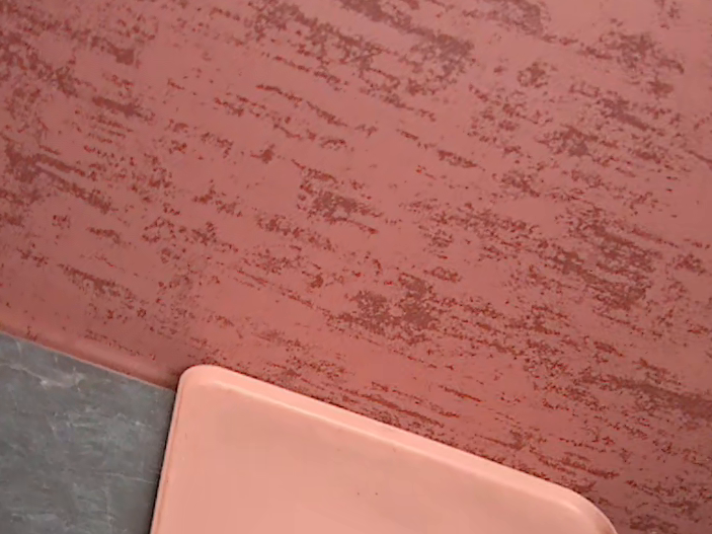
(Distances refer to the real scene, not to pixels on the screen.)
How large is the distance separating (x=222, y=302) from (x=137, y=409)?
10.1cm

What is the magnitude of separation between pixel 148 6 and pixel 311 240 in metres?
0.181

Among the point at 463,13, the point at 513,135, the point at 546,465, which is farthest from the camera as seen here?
the point at 546,465

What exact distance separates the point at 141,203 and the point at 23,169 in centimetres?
8.6

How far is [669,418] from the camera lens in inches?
23.72

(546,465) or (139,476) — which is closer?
(139,476)

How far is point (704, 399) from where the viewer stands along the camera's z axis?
0.596m

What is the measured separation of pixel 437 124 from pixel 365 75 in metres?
0.056

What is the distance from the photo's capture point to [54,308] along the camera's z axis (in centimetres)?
50.3

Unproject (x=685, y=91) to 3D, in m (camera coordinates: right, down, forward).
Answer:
(0.189, -0.094, 0.488)

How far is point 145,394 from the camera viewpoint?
49.2 centimetres

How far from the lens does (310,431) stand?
1.765ft

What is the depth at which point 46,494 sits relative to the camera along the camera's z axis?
1.216 ft

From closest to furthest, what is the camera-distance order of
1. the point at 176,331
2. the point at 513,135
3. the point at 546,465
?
the point at 513,135 < the point at 176,331 < the point at 546,465

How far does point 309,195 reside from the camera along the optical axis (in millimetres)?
490

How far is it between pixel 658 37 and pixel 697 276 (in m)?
0.163

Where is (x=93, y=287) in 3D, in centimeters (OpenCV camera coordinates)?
(-20.3, 1.4, 50.0)

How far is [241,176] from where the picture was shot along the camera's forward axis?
0.479m

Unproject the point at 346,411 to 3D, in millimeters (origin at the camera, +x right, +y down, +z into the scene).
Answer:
(-11, 114, 570)

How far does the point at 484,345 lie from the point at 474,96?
178 mm

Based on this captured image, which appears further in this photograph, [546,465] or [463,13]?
[546,465]

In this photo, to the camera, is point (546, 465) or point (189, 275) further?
point (546, 465)

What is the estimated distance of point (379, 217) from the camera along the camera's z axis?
0.503 m
